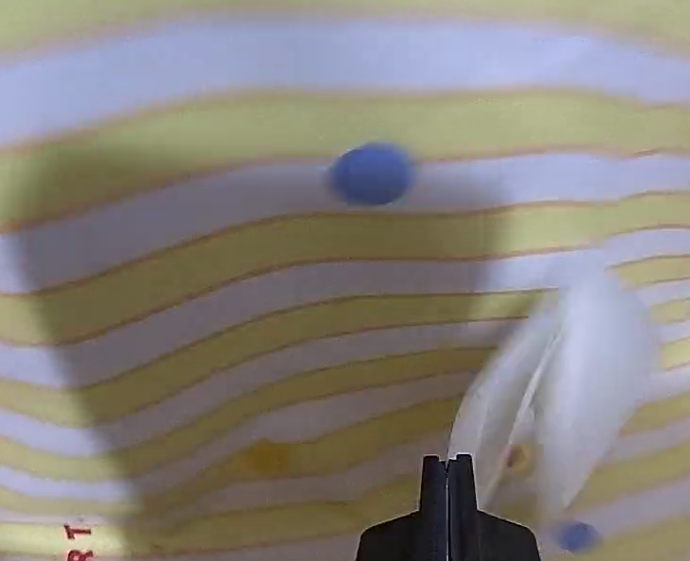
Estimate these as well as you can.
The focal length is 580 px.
If you measured from the camera, would the spot at pixel 462,523 or the point at 562,388 be closer? the spot at pixel 462,523
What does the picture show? A black gripper points at a yellow and white striped cloth with blue spots, a translucent whitish object at the right and a shadow across the fabric.
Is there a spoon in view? No, there is no spoon in view.
what is distance between the point at 562,388 and the yellow striped cloth at 345,1 roughly 0.11 metres
Is the yellow striped cloth at 345,1 less than 0.12 metres out from the lens? yes
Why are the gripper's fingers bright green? The gripper's fingers are actually black, not green.
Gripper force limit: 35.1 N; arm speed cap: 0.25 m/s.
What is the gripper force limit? The gripper force limit is 35.1 N.
